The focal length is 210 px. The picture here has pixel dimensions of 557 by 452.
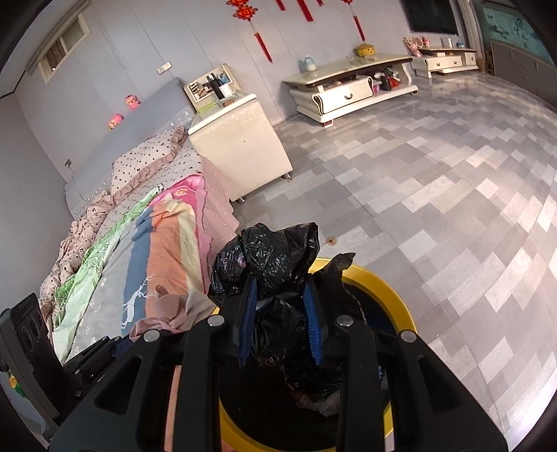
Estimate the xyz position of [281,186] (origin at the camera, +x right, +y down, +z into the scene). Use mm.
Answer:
(10, -254, 1376)

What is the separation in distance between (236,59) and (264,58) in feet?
0.966

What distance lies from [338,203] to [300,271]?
102.5 centimetres

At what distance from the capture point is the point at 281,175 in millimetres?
1379

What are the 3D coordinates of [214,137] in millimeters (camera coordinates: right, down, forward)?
(-371, -502, 1103)

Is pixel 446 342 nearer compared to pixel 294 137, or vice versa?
pixel 446 342

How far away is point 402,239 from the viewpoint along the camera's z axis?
794mm

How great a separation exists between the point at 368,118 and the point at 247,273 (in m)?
1.908

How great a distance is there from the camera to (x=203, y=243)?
0.539m

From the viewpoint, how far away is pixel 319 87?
149.9 cm

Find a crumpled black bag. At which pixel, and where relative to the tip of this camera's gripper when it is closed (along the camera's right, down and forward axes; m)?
[275,257], offset (-0.003, -0.020, -0.016)

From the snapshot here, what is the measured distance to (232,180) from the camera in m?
1.296

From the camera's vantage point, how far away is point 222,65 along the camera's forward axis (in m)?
1.510

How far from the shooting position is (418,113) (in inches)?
54.37

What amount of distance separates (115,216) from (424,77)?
3.882m

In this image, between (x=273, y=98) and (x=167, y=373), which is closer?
(x=167, y=373)

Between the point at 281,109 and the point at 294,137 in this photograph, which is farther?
the point at 281,109

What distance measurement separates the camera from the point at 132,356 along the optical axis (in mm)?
51
